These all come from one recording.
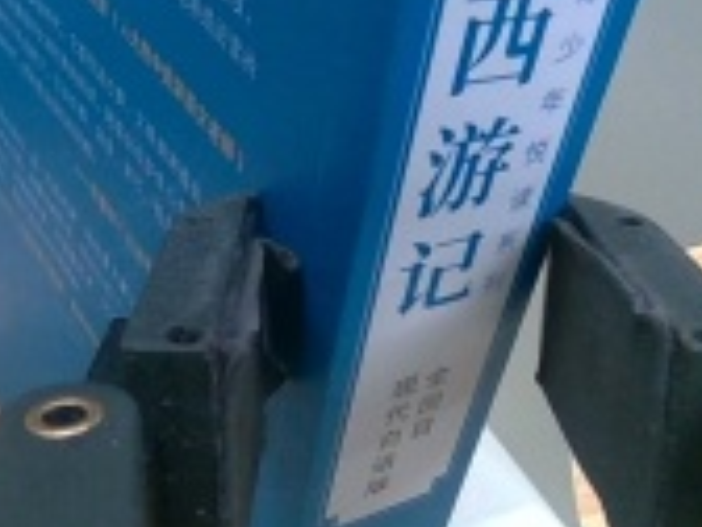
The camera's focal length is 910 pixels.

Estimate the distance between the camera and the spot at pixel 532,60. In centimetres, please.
7.7 cm
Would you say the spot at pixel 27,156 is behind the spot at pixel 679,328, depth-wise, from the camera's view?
Yes
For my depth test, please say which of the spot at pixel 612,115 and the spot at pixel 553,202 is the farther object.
The spot at pixel 612,115
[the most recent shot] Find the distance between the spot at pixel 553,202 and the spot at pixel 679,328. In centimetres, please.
1.9 cm
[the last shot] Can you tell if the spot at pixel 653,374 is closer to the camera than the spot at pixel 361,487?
Yes
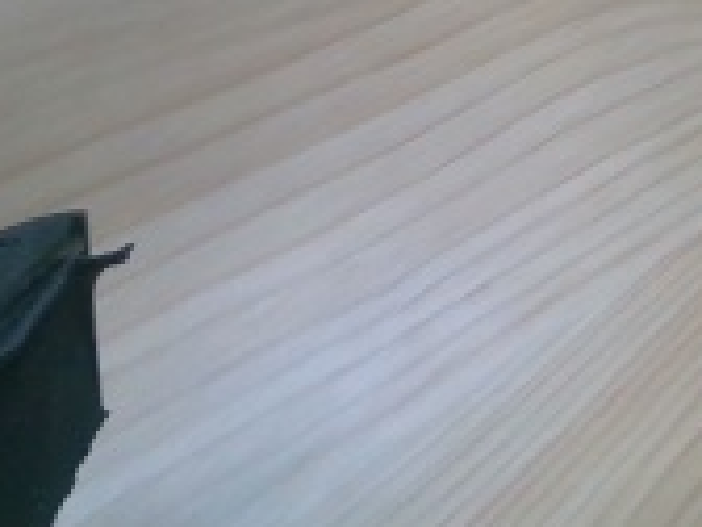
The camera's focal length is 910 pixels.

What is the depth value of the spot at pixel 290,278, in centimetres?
17.4 cm
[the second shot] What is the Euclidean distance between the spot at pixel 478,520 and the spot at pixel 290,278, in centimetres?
5.5 cm
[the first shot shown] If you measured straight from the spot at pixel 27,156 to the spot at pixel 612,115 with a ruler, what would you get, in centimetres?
13.9 cm
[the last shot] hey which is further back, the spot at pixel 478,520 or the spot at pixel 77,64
The spot at pixel 77,64
